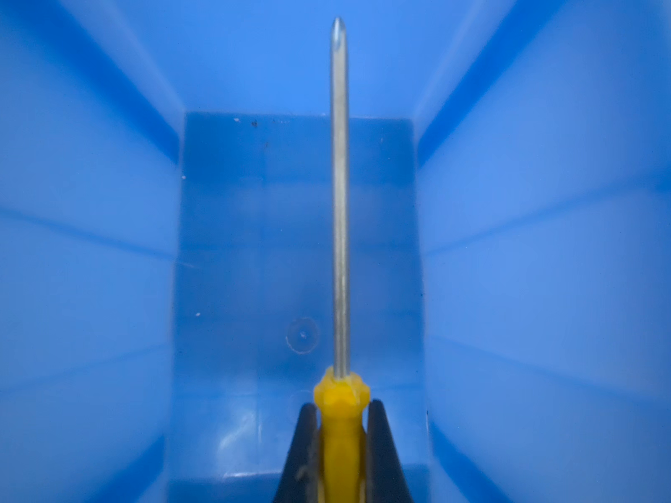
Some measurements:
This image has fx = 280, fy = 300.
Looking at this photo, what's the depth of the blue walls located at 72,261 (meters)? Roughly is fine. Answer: 0.09 m
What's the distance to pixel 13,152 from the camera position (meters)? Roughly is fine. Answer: 0.07 m
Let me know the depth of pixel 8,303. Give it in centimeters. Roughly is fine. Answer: 7 cm
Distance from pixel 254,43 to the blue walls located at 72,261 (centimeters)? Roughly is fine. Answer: 9 cm
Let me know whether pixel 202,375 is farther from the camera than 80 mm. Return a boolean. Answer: true
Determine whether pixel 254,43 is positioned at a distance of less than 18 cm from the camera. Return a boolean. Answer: true
